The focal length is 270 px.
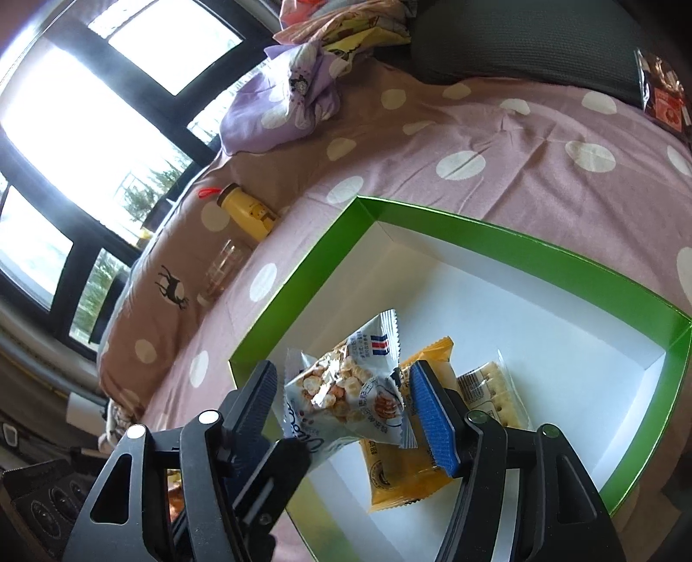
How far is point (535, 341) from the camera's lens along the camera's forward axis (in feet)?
0.475

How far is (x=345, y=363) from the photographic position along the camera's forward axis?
11.9 cm

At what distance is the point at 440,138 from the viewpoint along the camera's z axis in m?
0.344

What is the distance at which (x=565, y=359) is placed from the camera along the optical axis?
0.125 meters

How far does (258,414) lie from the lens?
0.294 ft

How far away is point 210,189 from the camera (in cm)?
48.4

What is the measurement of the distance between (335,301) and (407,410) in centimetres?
16.9

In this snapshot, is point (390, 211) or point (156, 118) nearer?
point (390, 211)

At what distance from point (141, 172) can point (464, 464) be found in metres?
1.436

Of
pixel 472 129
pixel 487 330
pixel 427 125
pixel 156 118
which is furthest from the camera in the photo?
pixel 156 118

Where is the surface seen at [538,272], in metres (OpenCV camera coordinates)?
(0.113, -0.014, 0.126)

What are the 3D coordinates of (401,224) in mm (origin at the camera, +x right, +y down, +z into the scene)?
(50, -62, 221)

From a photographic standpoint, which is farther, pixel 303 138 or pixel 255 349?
pixel 303 138

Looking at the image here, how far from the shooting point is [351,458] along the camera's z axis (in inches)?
7.32

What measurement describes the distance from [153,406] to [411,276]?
2.226ft

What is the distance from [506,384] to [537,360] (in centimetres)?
3.3

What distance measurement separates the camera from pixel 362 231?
9.95 inches

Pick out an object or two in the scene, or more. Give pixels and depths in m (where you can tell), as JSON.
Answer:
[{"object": "clear-wrapped cracker packet", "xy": [489, 393]}, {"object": "clear glass", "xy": [225, 263]}, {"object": "orange-yellow packet", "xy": [405, 471], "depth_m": 0.117}]
